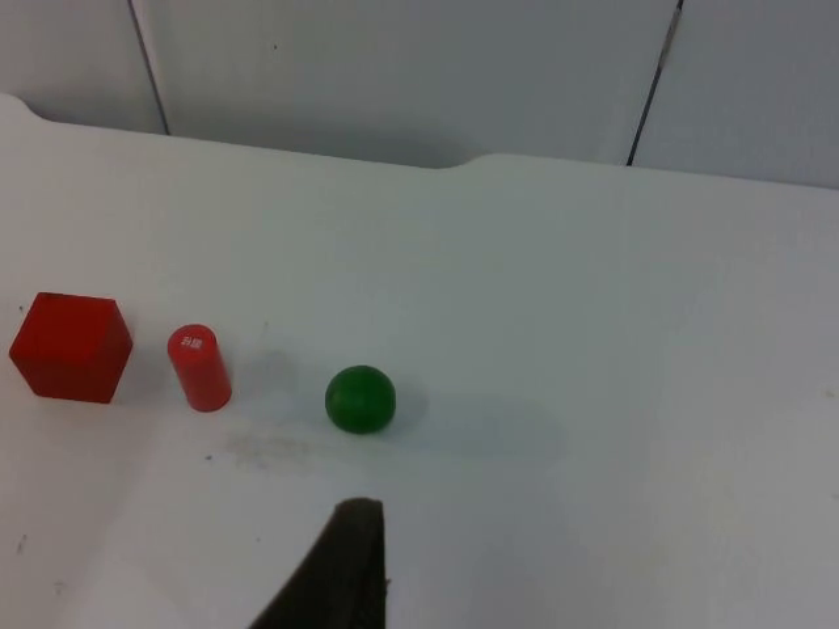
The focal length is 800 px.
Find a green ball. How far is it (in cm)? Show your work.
Position in the image: (359, 393)
Edge pixels: (325, 399), (395, 399)
Span in the image = 395 - 325 = 70 px
True span: about 4.3 cm
Depth = focal length * true span / span in the image = 800 * 4.3 / 70 = 49.1 cm
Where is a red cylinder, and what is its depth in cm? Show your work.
Position in the image: (193, 346)
Edge pixels: (177, 375), (222, 360)
Span in the image = sqrt((222 - 177)^2 + (375 - 360)^2) = 47 px
True span: about 2.8 cm
Depth = focal length * true span / span in the image = 800 * 2.8 / 47 = 47.7 cm
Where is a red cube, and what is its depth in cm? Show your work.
Position in the image: (71, 347)
Edge pixels: (65, 397), (76, 296)
Span in the image = sqrt((76 - 65)^2 + (397 - 296)^2) = 102 px
True span: about 6.6 cm
Depth = focal length * true span / span in the image = 800 * 6.6 / 102 = 51.8 cm
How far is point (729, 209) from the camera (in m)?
0.647
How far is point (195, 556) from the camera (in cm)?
46.5
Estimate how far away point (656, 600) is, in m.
0.458
